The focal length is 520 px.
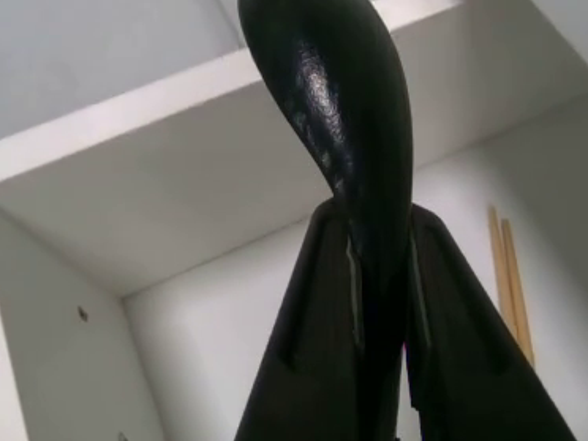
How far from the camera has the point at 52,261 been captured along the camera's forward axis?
0.243 m

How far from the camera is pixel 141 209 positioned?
244 mm

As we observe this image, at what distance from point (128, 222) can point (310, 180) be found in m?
0.096

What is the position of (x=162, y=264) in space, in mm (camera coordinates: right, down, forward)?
(-73, 25, 298)

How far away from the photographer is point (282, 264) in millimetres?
315

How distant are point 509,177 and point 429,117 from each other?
0.090m

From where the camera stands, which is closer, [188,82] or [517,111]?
[188,82]

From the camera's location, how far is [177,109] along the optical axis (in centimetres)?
19.8

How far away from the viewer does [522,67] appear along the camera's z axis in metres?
0.275

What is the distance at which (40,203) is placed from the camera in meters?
0.215

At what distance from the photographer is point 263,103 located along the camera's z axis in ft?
0.695

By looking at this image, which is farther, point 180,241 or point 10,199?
point 180,241

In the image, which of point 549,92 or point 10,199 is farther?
point 549,92

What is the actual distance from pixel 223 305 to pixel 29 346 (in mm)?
128

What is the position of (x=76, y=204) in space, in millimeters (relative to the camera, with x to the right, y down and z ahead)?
(-90, -6, 224)

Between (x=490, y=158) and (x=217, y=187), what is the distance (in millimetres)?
194

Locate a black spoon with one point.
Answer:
[332, 89]

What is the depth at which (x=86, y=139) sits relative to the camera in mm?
198
